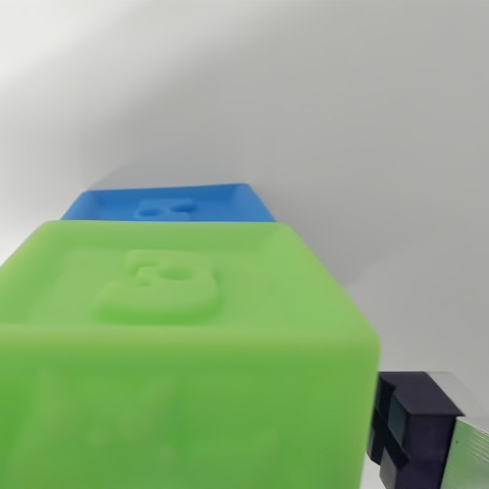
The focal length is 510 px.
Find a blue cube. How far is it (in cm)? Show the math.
Location: (233, 203)
Edge pixels: (74, 202), (262, 202)
Size in the image = 262 - 74 = 188 px
Real size ≈ 5.4 cm
Depth = focal length × real size / size in the image = 510 × 5.4 / 188 = 14.6 cm
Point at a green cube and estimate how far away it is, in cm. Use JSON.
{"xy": [131, 356], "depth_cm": 6.4}
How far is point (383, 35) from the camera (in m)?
0.151
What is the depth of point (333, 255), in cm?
17.0
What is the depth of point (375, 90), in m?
0.156
